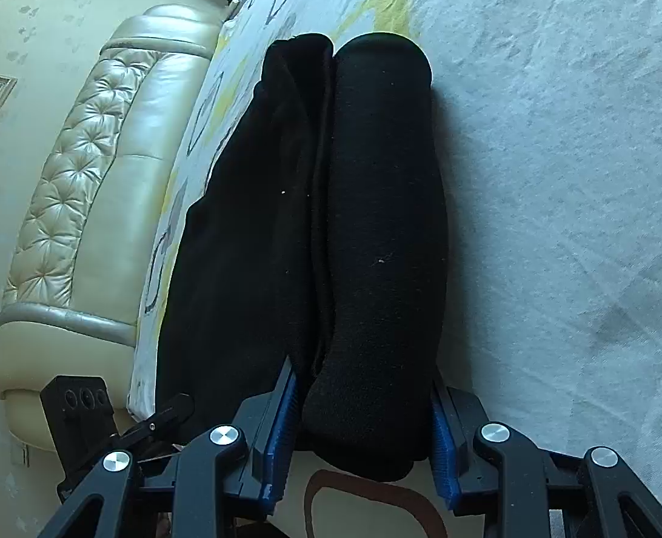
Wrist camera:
1. i need the depth for the spot at (187, 32)
Measure in centimeters. Roughly is fine. Write numbers in words.
one hundred thirty-six centimetres
2. i need the depth for the spot at (358, 144)
Measure in centimeters. Roughly is fine. Write numbers in words.
eleven centimetres
3. i need the depth for the spot at (572, 153)
Measure in centimeters. Roughly is fine. Write numbers in words.
nine centimetres
4. i need the depth for the spot at (370, 148)
Measure in centimeters. Roughly is fine. Write numbers in words.
eleven centimetres
5. i need the depth for the spot at (400, 353)
Measure in centimeters. Roughly is fine. Write numbers in words.
nine centimetres
6. i need the depth for the spot at (94, 284)
Measure in centimeters. Roughly is fine. Write numbers in words.
ninety-nine centimetres
7. Not the pixel distance, the real one: how far is the spot at (400, 353) from the spot at (79, 129)? Measure in centimeters. Roughly is fine. Write numbers in words.
one hundred fifty-four centimetres
8. What is the distance between the camera and the spot at (79, 129)? Measure in centimeters. Roughly is fine. Write numbers in words.
one hundred twelve centimetres
